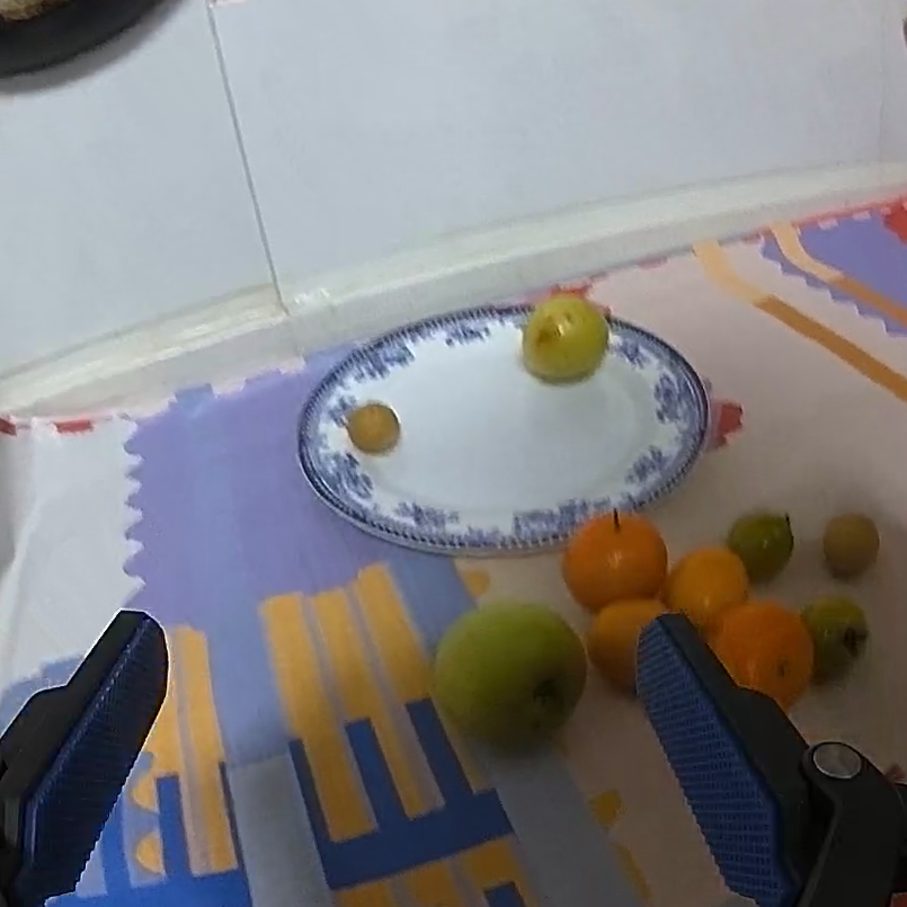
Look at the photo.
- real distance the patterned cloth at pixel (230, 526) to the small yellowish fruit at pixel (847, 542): 28.6 cm
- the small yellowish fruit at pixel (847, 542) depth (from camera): 23.6 cm
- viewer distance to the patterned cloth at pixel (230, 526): 33.9 cm
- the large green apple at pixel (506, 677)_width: 4.9 cm
